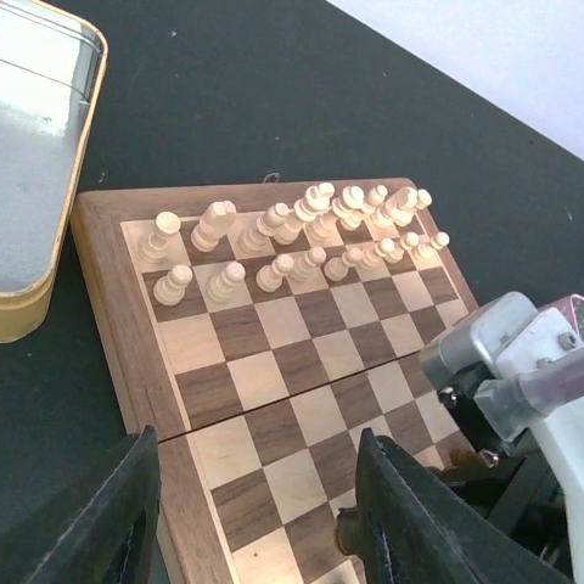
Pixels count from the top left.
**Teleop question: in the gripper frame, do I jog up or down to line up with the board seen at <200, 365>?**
down

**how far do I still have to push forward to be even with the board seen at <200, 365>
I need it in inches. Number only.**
5.5

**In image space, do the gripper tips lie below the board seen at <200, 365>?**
yes

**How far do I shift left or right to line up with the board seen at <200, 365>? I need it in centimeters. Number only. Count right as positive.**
-3.3

